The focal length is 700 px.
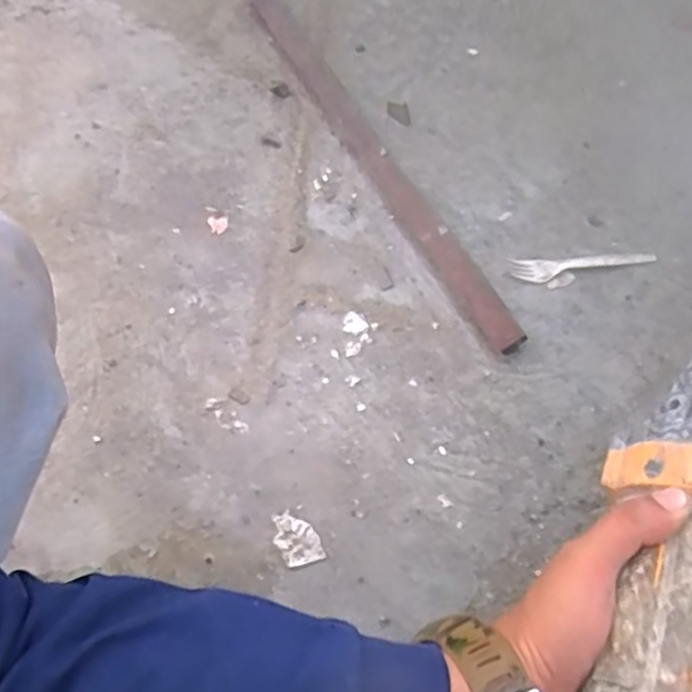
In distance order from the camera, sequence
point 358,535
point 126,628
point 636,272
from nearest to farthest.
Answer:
point 126,628 < point 358,535 < point 636,272

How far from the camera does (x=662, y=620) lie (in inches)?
12.02

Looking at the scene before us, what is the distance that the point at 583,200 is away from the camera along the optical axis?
2.385ft

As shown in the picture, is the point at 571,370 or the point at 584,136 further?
the point at 584,136

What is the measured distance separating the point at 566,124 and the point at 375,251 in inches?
10.51

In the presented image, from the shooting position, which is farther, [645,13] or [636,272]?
[645,13]

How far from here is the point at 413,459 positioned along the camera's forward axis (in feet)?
2.019

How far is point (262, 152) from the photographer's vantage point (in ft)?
2.512

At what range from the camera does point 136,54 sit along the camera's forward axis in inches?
32.37

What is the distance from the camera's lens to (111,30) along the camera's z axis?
2.771ft

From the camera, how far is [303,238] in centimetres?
71.9

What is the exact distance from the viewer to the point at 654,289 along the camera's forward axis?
67.4 cm

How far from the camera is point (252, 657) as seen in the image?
29.2 centimetres

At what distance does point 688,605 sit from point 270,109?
25.80 inches

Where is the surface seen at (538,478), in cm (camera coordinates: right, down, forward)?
(16.4, 11.2, 60.5)

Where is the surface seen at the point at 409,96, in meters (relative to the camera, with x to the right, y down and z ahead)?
(0.072, -0.284, 0.793)

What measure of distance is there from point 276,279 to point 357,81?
27.1 cm

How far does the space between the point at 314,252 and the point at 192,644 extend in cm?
47.3

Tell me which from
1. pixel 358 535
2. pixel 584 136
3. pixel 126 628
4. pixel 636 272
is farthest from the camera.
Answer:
pixel 584 136

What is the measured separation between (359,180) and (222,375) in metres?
0.257

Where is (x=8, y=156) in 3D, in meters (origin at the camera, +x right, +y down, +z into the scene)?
(-0.373, -0.209, 0.767)

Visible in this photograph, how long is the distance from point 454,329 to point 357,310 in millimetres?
94

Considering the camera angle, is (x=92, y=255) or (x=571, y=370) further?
(x=92, y=255)
